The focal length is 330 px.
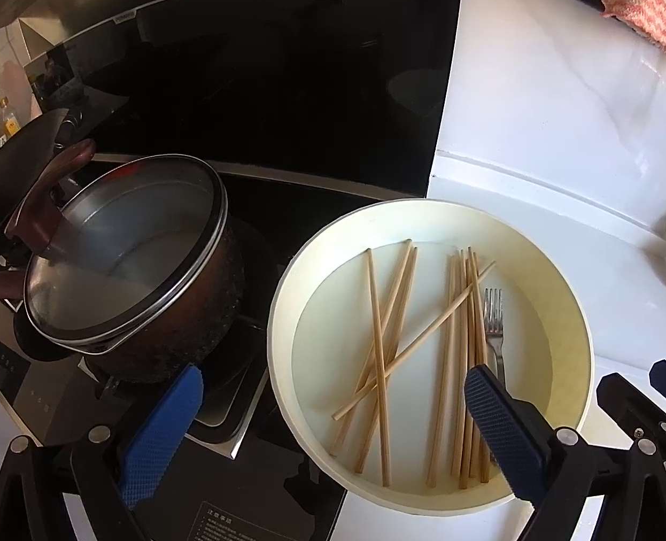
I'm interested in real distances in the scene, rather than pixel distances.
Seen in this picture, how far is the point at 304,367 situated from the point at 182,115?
0.422 meters

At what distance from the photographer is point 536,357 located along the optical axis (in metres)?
0.277

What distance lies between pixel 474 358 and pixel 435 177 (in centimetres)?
29.4

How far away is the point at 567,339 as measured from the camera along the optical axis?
25.7 cm

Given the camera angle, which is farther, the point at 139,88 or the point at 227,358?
the point at 139,88

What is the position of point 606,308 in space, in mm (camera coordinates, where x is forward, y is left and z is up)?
(326, -369, -50)

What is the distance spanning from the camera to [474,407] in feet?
0.323

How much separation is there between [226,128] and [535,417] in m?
0.490

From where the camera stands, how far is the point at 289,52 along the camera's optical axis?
31.6 cm

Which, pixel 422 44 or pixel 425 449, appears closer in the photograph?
pixel 425 449

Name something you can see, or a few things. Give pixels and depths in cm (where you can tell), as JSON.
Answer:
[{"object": "metal fork", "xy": [493, 327], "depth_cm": 29.7}, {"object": "glass lid", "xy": [137, 264]}, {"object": "pink cloth", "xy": [654, 8]}, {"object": "cream round basin", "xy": [572, 323], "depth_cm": 25.2}]

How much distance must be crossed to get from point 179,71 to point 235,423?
0.458 meters

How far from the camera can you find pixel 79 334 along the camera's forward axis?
154 millimetres

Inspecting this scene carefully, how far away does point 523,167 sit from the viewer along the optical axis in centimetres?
41.2

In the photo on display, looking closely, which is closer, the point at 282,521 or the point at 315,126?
the point at 282,521

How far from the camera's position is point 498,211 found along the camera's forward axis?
42.6 centimetres

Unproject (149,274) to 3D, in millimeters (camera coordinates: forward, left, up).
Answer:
(299, 187, -4)

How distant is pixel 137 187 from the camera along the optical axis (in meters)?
0.279
